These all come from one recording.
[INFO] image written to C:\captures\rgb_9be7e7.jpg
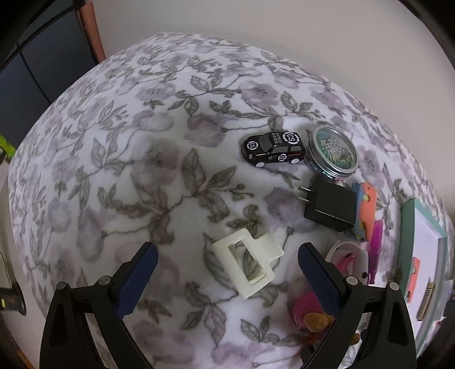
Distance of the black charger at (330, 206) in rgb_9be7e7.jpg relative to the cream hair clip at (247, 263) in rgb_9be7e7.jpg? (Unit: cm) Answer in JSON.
{"answer_cm": 9.6}
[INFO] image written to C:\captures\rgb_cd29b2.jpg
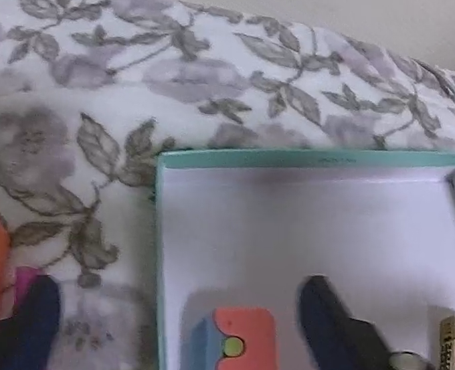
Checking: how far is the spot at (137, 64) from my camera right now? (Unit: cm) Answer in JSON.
{"answer_cm": 30.4}
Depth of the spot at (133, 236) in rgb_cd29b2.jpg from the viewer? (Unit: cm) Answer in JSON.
{"answer_cm": 23.3}
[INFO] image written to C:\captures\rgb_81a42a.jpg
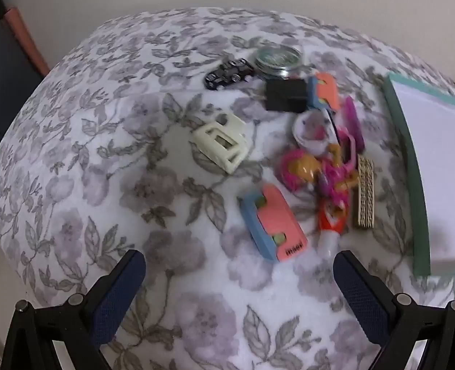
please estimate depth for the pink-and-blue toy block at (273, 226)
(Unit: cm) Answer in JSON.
{"answer_cm": 18.9}
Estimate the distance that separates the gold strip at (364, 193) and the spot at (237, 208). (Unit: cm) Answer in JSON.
{"answer_cm": 13.5}
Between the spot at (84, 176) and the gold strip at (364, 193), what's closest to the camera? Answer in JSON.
{"answer": "gold strip at (364, 193)"}
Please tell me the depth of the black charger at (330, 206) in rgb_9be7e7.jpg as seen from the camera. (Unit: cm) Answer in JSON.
{"answer_cm": 14.6}
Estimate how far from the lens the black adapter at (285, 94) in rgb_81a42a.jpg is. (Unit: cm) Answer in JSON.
{"answer_cm": 24.0}
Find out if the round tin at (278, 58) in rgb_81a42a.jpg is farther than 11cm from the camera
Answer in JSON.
{"answer": true}
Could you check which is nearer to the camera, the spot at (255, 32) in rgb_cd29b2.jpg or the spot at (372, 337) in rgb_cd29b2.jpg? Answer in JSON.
{"answer": "spot at (372, 337) in rgb_cd29b2.jpg"}
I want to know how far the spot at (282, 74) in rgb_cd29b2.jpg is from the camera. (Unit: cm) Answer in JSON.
{"answer_cm": 32.2}
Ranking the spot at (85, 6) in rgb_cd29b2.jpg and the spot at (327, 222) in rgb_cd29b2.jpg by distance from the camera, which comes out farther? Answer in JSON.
{"answer": "spot at (85, 6) in rgb_cd29b2.jpg"}
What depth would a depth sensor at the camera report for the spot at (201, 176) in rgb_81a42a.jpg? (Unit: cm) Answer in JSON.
{"answer_cm": 23.8}
